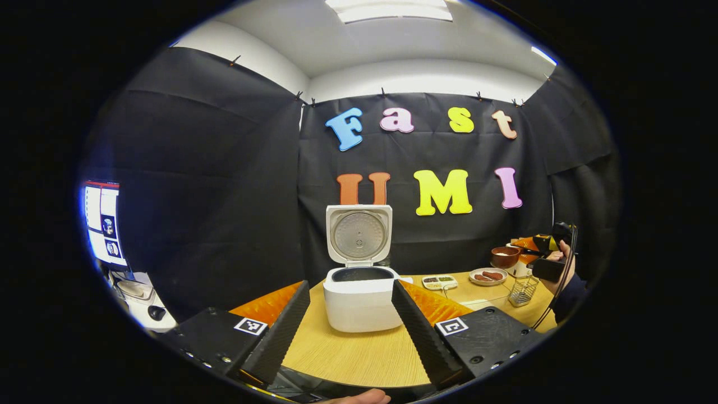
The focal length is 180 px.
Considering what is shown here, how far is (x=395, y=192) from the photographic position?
1010 millimetres

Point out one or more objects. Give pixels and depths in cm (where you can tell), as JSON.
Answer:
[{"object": "pale wooden table", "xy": [359, 359]}, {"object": "white rice cooker", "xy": [359, 300], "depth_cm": 34.1}, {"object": "wire chopstick holder", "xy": [523, 289]}]

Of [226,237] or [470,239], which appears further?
[470,239]

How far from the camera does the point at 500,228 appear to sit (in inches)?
31.71

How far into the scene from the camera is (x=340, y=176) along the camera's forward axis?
42.68 inches

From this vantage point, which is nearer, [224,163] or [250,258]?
[224,163]

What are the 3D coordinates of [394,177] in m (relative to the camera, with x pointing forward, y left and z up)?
(1.020, -0.211, 0.178)

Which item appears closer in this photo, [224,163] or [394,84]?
[224,163]

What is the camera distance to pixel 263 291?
0.75 metres

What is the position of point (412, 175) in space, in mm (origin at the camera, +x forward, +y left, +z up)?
(1000, -313, 189)

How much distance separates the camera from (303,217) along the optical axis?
1.07m

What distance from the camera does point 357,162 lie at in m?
1.07

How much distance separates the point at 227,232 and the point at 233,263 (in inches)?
6.63

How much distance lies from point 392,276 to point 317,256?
0.64 meters

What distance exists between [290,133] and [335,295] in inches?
42.96

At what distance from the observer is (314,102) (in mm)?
1169

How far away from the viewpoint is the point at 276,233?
89.6 cm

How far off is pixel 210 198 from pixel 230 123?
43.1 cm
